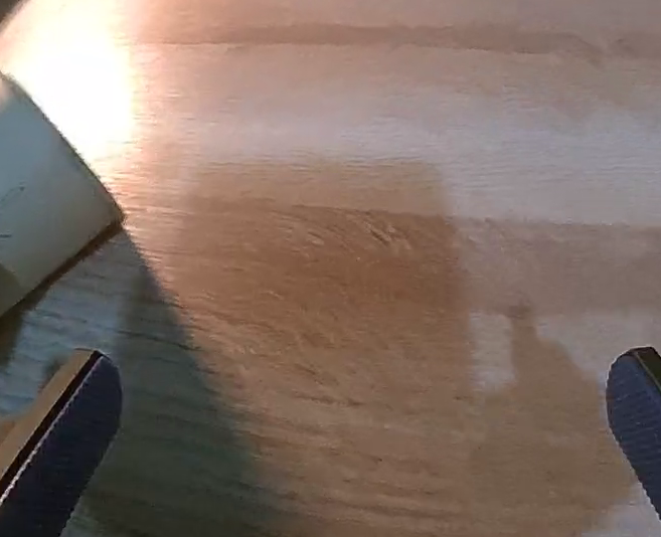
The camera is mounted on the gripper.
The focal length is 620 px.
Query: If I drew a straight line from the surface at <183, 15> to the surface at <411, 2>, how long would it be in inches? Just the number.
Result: 4.7
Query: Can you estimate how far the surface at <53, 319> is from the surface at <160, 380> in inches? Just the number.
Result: 1.9
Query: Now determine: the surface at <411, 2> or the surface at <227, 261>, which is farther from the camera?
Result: surface at <411, 2>
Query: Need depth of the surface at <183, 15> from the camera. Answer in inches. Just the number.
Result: 11.7
